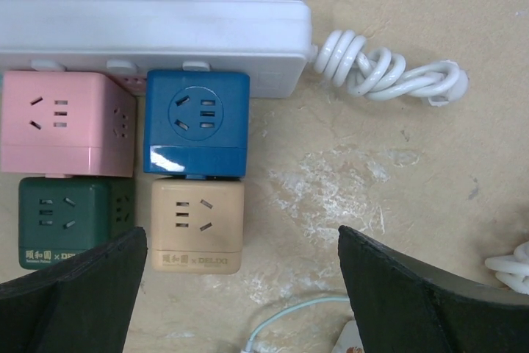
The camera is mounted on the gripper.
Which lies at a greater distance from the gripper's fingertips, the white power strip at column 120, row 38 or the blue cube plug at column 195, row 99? white power strip
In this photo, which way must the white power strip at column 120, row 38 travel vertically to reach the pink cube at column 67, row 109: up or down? down
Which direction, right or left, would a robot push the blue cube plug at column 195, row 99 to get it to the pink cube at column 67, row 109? left
